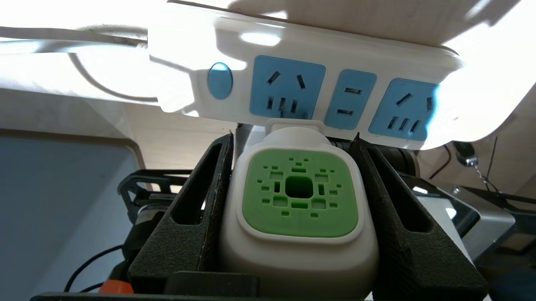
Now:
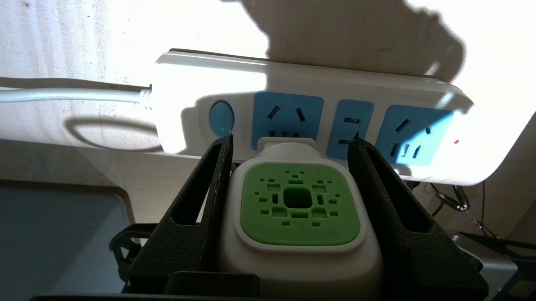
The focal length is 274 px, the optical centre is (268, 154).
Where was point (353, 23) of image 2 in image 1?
out of view
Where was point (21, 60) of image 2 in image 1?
[25, 11]
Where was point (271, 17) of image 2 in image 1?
out of view
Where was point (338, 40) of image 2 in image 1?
out of view
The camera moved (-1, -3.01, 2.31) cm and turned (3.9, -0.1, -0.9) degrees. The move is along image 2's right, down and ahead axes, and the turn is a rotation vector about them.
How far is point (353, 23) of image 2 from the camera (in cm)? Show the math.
In image 1: out of view, so can't triangulate
Depth ~ 15.4 cm
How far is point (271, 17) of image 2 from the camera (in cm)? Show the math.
In image 1: out of view, so can't triangulate
Depth ~ 15.4 cm
